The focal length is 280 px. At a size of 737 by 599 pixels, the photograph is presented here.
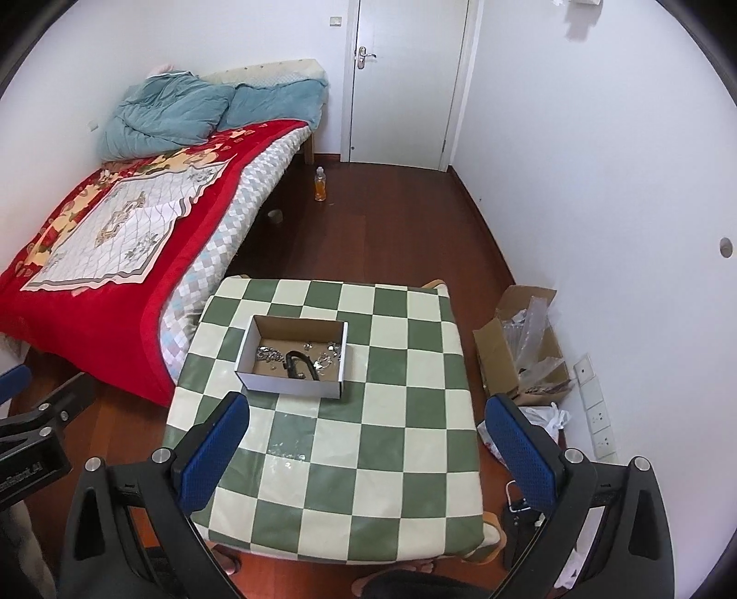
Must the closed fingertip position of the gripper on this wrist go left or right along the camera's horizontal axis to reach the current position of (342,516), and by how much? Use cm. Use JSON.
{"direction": "left", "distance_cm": 3.9}

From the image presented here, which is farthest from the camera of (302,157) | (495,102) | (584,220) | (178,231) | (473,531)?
(302,157)

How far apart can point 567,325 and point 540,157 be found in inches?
29.87

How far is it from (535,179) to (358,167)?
1515 millimetres

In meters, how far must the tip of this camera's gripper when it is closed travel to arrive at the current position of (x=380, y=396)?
0.384

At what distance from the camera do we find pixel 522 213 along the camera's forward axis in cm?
118.5

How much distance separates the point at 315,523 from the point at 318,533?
0.059 ft

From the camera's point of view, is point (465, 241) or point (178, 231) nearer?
point (178, 231)

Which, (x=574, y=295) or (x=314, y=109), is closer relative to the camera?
(x=574, y=295)

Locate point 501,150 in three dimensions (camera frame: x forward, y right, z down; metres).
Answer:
(1.306, 0.779, -0.935)

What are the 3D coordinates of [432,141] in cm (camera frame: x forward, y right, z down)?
(202.3, 55.5, -144.3)

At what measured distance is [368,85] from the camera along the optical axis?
1.650 m

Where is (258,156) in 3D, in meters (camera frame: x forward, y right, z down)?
(1.100, -0.500, -0.722)

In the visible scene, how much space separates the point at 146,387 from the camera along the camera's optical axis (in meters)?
0.593

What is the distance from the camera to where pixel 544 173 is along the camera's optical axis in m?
0.952

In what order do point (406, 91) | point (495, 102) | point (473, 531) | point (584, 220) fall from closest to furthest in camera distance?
point (473, 531), point (584, 220), point (495, 102), point (406, 91)

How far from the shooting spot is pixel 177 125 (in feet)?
3.952

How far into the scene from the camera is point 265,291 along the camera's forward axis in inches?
24.78

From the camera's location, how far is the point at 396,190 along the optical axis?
6.281 ft

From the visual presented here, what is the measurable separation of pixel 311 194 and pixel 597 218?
5.475 feet

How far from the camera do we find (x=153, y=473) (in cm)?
5.4

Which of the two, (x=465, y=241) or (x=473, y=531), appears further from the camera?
(x=465, y=241)

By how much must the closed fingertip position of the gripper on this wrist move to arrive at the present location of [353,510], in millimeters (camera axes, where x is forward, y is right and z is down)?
(235, -21, 269)

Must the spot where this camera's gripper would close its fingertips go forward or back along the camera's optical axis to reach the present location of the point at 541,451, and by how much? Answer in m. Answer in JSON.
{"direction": "back", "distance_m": 0.062}

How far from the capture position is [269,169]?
1.082 m

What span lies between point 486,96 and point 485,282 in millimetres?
1309

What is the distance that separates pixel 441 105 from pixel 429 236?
1.233m
